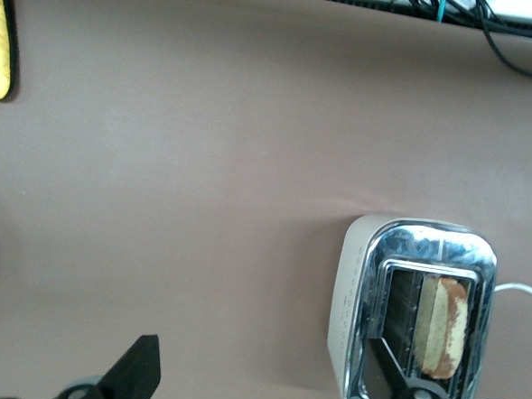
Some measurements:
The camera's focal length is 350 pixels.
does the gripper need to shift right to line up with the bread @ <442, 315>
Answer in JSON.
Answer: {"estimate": true}
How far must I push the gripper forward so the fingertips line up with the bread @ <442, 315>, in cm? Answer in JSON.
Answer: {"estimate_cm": 20.8}
